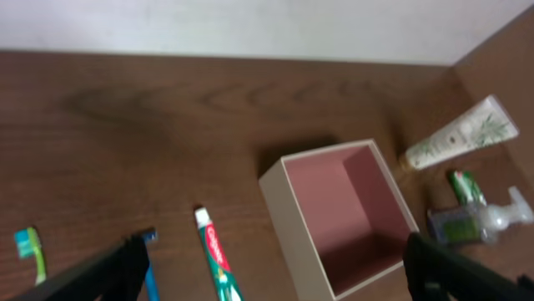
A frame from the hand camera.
If this photo were flipped vertically, top to bottom, would the toothpaste tube near (x=225, y=288) be on the left or right side of the toothbrush near (x=27, y=237)?
right
If the image were cropped to keep only x >= width / 2, would the toothbrush near (x=27, y=237) be cut out?
yes
To open up the sideways distance to the toothpaste tube near (x=225, y=288), should the arm shift left or right as seen by the wrist camera?
right
If the image gets a direction arrow showing which way the gripper must move to reach the white cap near (x=201, y=212), does it point left or right?
left
Should someone who says the white cap near (x=201, y=212) appears right of the gripper in the wrist camera view be corrected?
yes
